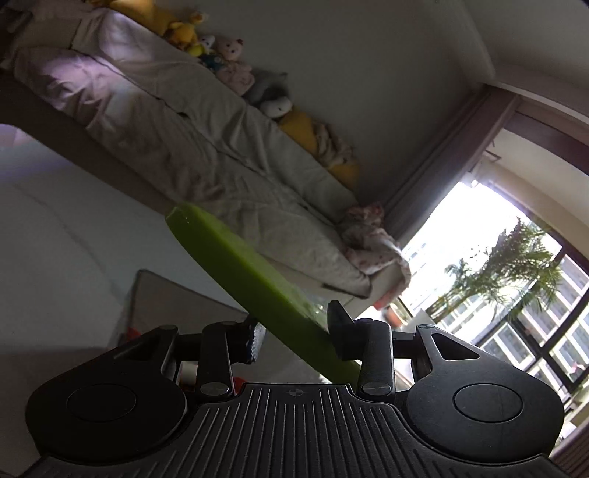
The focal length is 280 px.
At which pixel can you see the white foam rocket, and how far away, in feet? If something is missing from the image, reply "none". none
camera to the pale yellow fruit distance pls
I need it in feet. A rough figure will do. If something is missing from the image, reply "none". none
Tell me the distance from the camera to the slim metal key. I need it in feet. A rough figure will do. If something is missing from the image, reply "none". none
